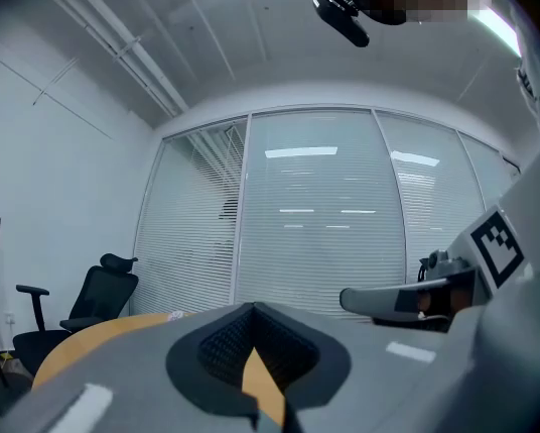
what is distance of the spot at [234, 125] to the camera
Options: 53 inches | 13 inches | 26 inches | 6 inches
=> 53 inches
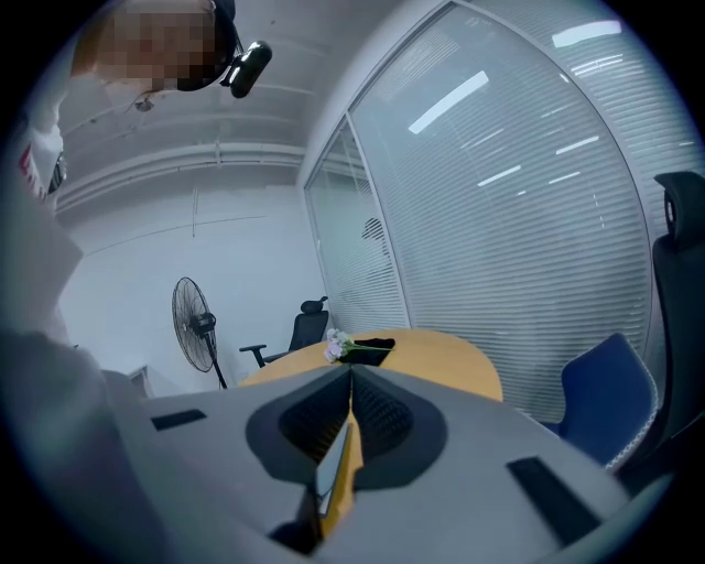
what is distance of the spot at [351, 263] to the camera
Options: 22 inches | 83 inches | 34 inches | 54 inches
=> 54 inches
